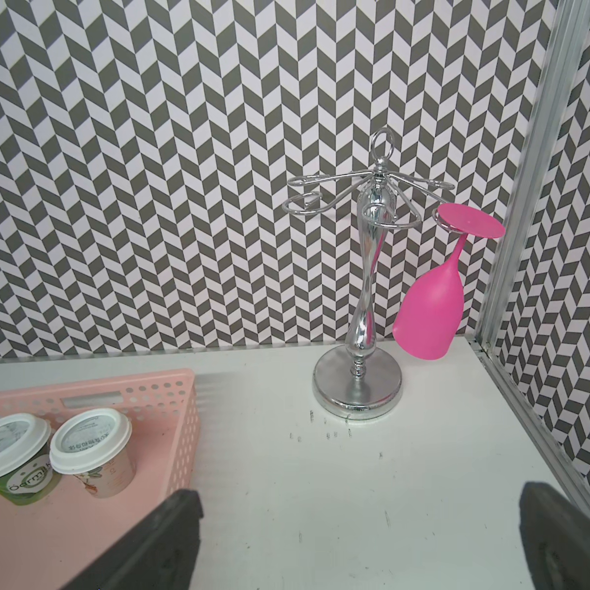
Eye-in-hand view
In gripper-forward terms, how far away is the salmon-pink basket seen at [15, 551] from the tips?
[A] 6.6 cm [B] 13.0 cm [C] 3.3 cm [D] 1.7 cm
B

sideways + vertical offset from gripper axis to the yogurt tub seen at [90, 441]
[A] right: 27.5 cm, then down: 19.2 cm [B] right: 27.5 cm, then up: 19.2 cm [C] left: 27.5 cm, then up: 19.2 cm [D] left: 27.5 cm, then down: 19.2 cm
D

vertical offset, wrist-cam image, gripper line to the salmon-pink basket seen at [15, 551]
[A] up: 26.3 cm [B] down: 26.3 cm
B

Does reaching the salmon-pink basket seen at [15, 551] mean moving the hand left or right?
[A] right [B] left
B

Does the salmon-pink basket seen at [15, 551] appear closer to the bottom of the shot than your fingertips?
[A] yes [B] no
A

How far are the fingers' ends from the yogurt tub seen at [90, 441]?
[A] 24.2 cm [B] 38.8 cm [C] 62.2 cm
B

